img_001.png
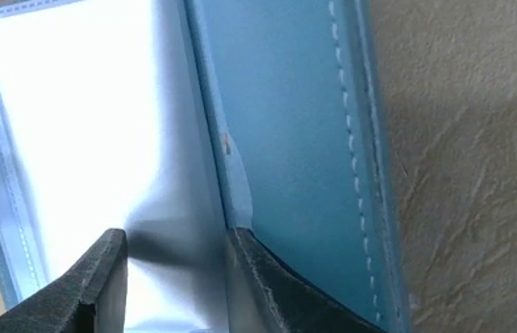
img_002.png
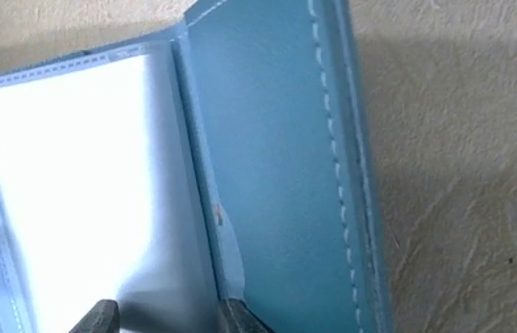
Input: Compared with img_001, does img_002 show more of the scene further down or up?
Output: up
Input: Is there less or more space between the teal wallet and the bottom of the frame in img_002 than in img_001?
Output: less
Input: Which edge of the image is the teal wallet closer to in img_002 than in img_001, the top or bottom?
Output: bottom
